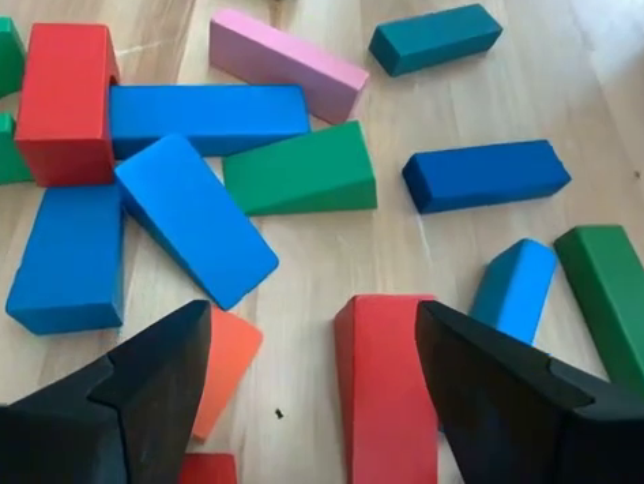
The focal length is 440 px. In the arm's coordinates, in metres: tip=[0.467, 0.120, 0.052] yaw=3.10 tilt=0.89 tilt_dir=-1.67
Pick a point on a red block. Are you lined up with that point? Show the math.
Red block: pixel (387, 382)
Going straight down, the gripper lands at: (292, 367)
Offset right in the image ≈ 0.028 m
Offset up in the image ≈ -0.008 m
Image right, in the arm's axes = (cos(yaw), sin(yaw)) = (cos(3.10), sin(3.10)) = (-0.999, 0.042)
Image up, in the arm's axes = (-sin(yaw), cos(yaw)) = (-0.042, -0.999)
Move = offset right × image right + offset up × image up = 0.028 × (-0.999, 0.042) + (-0.008) × (-0.042, -0.999) = (-0.028, 0.009) m
Goal = tip + move = (0.467, 0.120) + (-0.028, 0.009) = (0.439, 0.129) m
Length of the move = √((-0.028)² + 0.009²) = 0.029 m
Lined up (within 0.02 m)? 0.029 ≥ 0.02, so no
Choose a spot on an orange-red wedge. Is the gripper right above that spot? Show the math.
Orange-red wedge: pixel (225, 355)
Going straight down, the gripper lands at: (292, 367)
Offset right in the image ≈ -0.023 m
Offset up in the image ≈ 0.001 m
Image right, in the arm's axes = (cos(yaw), sin(yaw)) = (cos(3.10), sin(3.10)) = (-0.999, 0.042)
Image up, in the arm's axes = (-sin(yaw), cos(yaw)) = (-0.042, -0.999)
Move = offset right × image right + offset up × image up = -0.023 × (-0.999, 0.042) + 0.001 × (-0.042, -0.999) = (0.023, -0.002) m
Goal = tip + move = (0.467, 0.120) + (0.023, -0.002) = (0.490, 0.118) m
Length of the move = √(0.023² + (-0.002)²) = 0.023 m
Lined up (within 0.02 m)? 0.023 ≥ 0.02, so no
